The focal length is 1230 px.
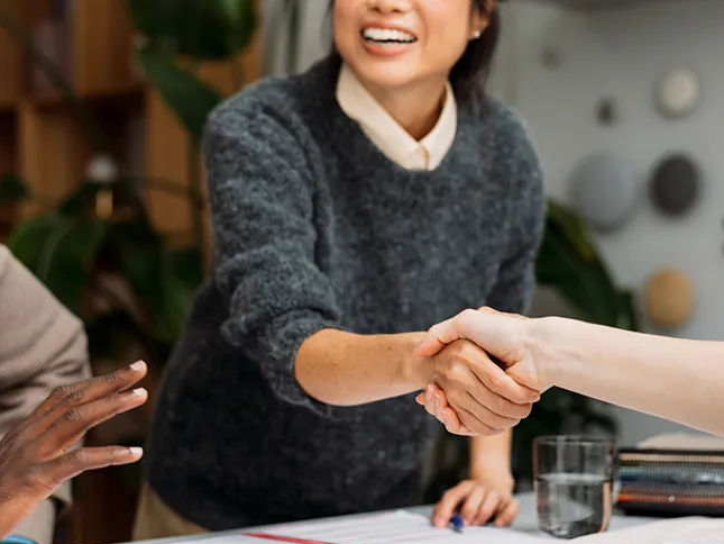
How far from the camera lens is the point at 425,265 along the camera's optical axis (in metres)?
1.68

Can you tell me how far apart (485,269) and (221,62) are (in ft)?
4.87

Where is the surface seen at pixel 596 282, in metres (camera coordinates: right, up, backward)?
(0.49, -0.02, -2.59)

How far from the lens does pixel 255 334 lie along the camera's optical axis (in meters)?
1.45

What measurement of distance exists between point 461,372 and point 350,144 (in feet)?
1.55

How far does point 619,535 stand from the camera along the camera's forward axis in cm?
142

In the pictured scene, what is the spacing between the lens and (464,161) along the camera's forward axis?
1.72m

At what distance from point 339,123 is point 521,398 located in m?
0.55

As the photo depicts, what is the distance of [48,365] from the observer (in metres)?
1.72

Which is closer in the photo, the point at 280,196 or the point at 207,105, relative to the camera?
the point at 280,196

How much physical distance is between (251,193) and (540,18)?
5.44 feet

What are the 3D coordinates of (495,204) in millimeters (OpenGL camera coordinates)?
(190, 97, -1754)

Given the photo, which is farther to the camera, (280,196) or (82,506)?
(82,506)

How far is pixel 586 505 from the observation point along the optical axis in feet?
4.87

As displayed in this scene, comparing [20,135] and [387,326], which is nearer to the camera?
[387,326]

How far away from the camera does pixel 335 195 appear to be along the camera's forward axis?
5.46 feet

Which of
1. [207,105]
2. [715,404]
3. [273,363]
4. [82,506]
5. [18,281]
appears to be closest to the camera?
[715,404]

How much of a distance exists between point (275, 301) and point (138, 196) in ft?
7.40

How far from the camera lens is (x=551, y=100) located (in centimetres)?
297

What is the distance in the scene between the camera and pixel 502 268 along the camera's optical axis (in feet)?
5.95

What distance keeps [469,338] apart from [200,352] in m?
0.50

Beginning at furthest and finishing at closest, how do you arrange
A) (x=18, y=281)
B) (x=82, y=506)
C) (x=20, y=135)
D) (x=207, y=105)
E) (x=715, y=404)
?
1. (x=20, y=135)
2. (x=82, y=506)
3. (x=207, y=105)
4. (x=18, y=281)
5. (x=715, y=404)

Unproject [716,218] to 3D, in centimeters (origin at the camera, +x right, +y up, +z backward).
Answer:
(77, 12, -268)
